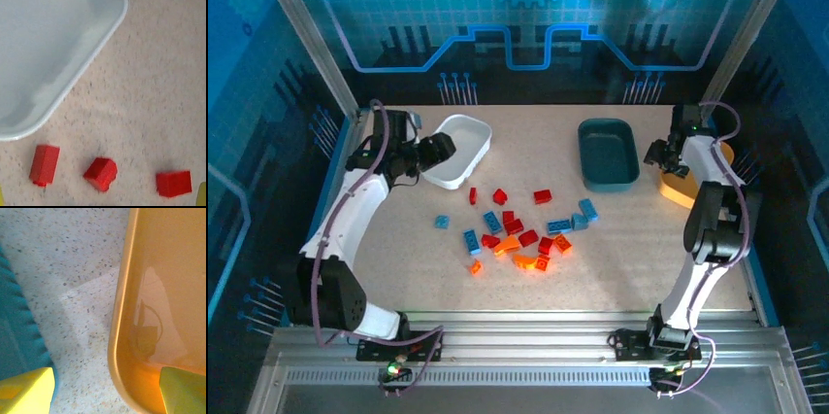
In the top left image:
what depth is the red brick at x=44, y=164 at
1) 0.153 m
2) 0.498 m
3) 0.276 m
3) 0.276 m
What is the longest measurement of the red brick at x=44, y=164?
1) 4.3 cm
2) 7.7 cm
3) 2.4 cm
1) 4.3 cm
